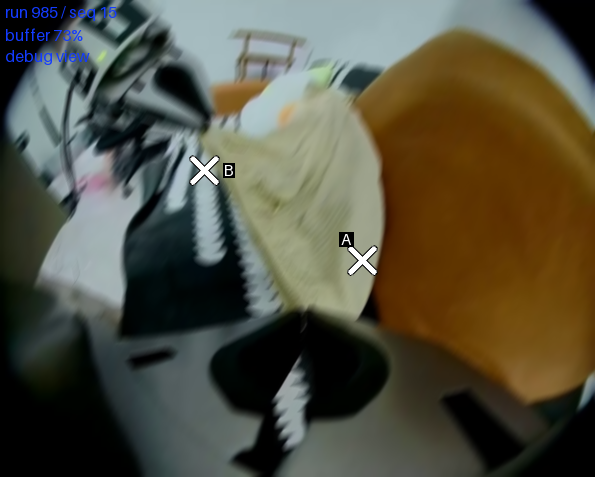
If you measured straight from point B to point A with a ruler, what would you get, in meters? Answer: ~0.427 meters
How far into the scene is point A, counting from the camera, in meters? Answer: ~0.154 meters
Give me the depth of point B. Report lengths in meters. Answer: ~0.337 meters
